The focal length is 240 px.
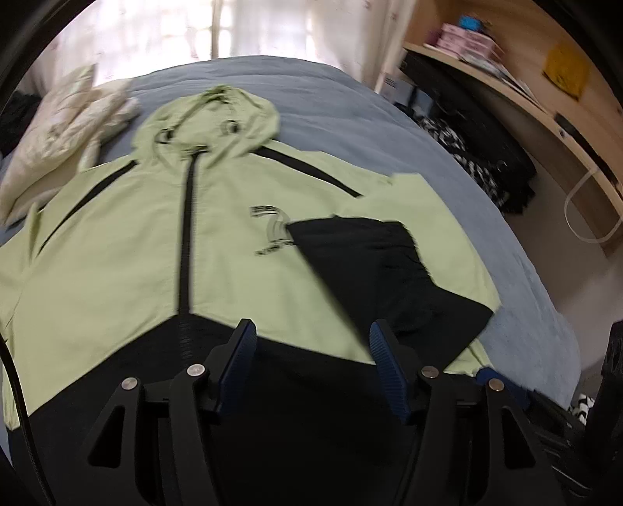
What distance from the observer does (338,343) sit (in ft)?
0.59

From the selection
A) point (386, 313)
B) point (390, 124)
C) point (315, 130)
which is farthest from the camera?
point (390, 124)

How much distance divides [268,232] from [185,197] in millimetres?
114

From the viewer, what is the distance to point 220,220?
0.784 ft

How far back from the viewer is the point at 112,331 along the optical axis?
14.4 centimetres

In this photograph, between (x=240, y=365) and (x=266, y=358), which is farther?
(x=266, y=358)

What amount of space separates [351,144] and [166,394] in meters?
0.42

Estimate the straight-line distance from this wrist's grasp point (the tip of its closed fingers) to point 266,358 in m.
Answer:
0.06

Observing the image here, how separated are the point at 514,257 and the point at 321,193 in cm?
33.6

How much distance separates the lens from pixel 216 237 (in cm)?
22.7

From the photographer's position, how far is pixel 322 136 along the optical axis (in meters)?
0.37

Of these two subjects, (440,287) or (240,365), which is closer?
(240,365)

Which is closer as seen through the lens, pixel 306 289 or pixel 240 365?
pixel 240 365

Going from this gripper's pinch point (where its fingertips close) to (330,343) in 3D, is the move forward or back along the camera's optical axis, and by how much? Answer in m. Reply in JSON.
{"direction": "forward", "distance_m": 0.048}

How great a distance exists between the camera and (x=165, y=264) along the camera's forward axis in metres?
0.20

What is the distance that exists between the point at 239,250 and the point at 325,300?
0.309 feet

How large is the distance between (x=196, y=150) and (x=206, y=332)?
10.70 inches

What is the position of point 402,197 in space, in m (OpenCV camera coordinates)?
(0.123, -0.088, 0.293)

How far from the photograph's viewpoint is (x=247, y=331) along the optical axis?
10.4cm

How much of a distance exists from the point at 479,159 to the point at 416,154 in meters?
0.46

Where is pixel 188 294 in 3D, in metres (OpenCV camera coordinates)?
(-0.105, 0.026, 0.187)

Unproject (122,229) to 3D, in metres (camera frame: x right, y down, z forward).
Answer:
(-0.211, -0.039, 0.205)

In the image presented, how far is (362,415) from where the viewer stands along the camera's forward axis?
144mm

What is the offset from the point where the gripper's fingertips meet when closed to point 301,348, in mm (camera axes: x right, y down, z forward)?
(-7, 28, 41)

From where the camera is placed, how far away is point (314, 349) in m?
0.17

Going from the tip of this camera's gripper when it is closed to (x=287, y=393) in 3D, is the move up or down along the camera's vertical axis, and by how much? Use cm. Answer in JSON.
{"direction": "down", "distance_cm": 5.6}

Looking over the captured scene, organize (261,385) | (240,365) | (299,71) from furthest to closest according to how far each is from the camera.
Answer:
(299,71) > (261,385) > (240,365)
